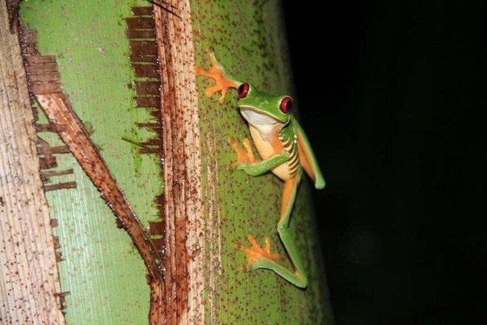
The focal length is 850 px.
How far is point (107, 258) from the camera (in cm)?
21.3
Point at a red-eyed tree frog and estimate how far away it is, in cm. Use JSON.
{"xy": [275, 160], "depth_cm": 29.2}
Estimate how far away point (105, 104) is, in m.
0.219
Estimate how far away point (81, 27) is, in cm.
22.1
